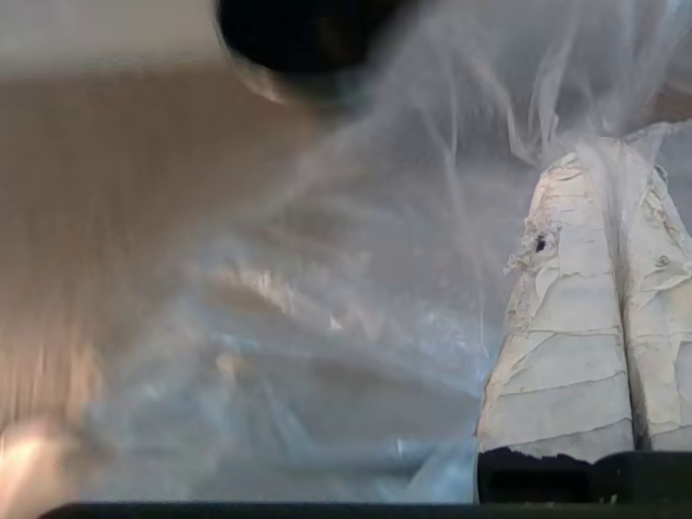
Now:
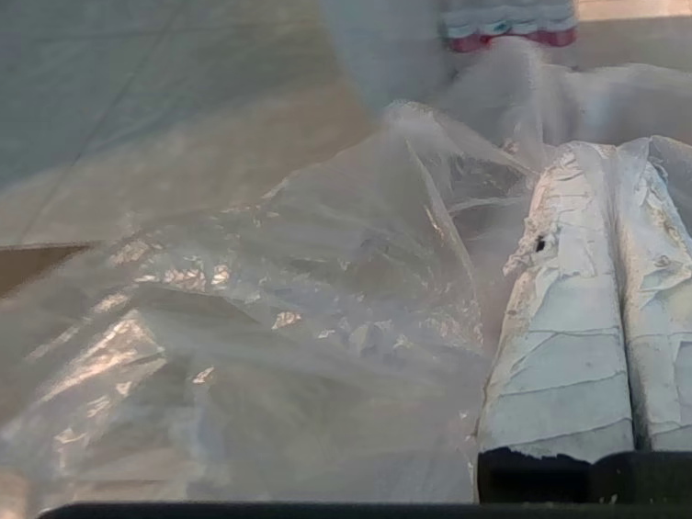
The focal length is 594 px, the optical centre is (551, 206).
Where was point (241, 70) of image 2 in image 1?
out of view
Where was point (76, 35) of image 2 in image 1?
out of view
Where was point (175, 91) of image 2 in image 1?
out of view
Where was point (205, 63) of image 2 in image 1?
out of view
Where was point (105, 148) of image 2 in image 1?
out of view
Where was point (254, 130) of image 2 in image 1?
out of view
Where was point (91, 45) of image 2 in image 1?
out of view
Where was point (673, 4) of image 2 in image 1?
out of view
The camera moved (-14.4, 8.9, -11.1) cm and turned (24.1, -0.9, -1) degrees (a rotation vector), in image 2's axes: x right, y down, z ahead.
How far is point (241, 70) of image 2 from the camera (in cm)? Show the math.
In image 1: out of view, so can't triangulate
Estimated depth ≈ 128.0 cm
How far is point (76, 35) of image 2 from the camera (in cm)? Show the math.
In image 1: out of view, so can't triangulate
Estimated depth ≈ 141.4 cm
